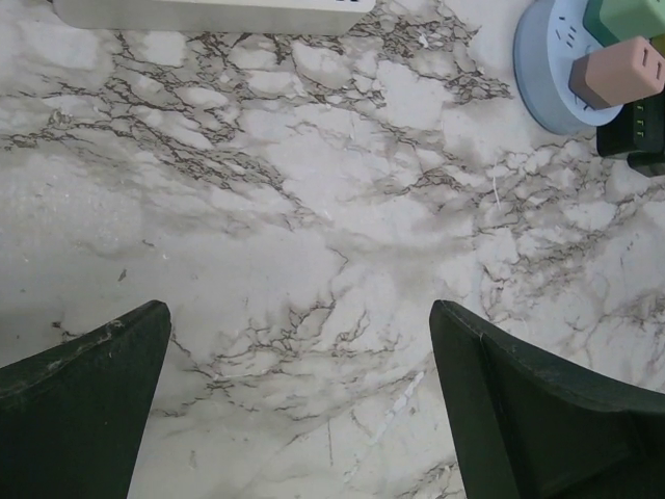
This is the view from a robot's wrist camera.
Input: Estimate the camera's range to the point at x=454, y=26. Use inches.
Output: 12.6 in
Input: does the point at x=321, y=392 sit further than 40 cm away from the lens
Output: No
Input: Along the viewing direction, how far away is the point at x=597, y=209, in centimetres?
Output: 40.6 cm
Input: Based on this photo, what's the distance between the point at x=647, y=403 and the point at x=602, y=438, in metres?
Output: 0.010 m
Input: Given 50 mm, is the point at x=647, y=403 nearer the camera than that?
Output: No
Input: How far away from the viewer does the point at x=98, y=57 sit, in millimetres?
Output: 210 mm
